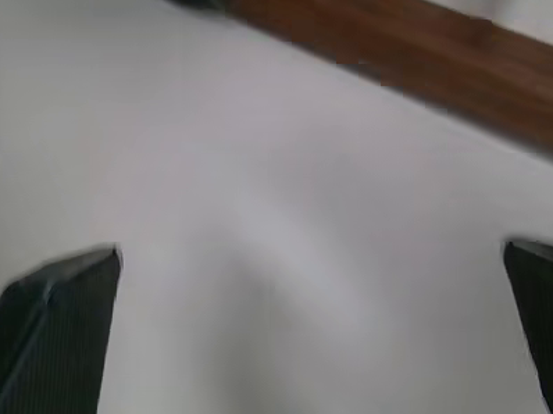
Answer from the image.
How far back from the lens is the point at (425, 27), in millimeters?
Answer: 197mm
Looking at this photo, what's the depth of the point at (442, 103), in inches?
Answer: 7.8in
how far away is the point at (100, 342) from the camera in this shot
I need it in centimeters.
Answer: 8.8cm
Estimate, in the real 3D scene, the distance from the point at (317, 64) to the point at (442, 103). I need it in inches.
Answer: 1.9in
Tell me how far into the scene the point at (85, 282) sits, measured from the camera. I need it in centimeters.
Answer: 8.2cm
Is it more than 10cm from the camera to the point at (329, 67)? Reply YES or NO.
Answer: YES
